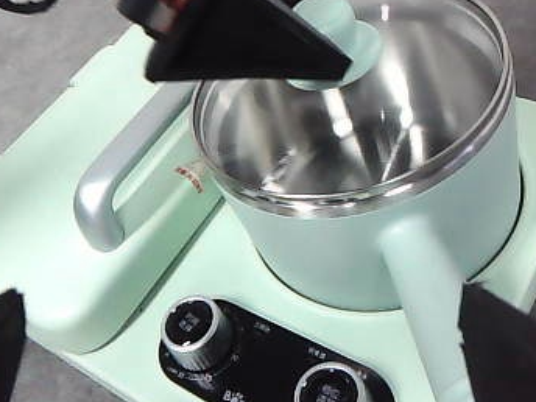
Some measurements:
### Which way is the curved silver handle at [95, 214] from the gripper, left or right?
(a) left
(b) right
a

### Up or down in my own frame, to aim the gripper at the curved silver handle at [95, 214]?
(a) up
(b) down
b

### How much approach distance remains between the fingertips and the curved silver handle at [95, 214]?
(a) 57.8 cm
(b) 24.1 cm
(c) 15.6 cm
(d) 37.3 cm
b

